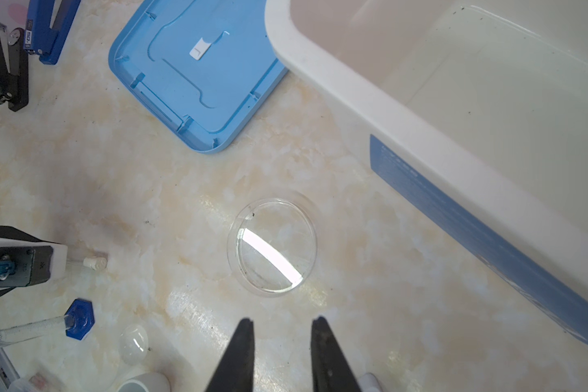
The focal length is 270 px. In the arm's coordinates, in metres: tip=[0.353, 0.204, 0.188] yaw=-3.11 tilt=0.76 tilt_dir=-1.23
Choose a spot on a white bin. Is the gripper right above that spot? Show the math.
White bin: at (313, 59)
Going straight down, the gripper lands at: (328, 282)
Gap right in the picture ≈ 0.015 m, after correcting for the viewing angle (in raw pixels, the point is left of the landing spot)
Gap up in the picture ≈ 0.103 m
Picture right, in the arm's axes = (cos(yaw), sin(yaw)) = (cos(-3.11), sin(-3.11)) = (-1.000, -0.032)
Picture up, in the arm's axes = (-sin(yaw), cos(yaw)) = (0.032, -1.000)
Move = gap right × picture right + gap up × picture up = 0.015 × (-1.000, -0.032) + 0.103 × (0.032, -1.000) = (-0.012, -0.103) m
Target = tip + move = (0.353, 0.204) + (-0.012, -0.103) = (0.341, 0.101) m
Distance to move = √((-0.012)² + (-0.103)²) = 0.104 m
Lined up (within 0.02 m)? 0.104 ≥ 0.02, so no
